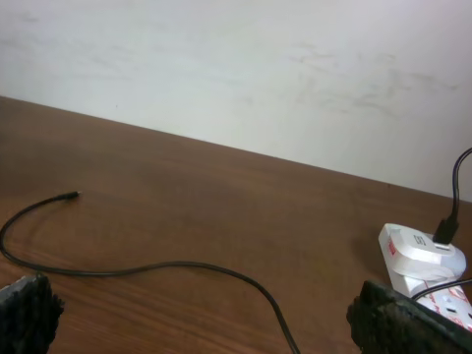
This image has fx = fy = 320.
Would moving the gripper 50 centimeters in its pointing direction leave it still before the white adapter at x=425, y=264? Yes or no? No.
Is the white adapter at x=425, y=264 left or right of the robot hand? right
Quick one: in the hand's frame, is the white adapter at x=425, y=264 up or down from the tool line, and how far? 14.4 centimeters down.
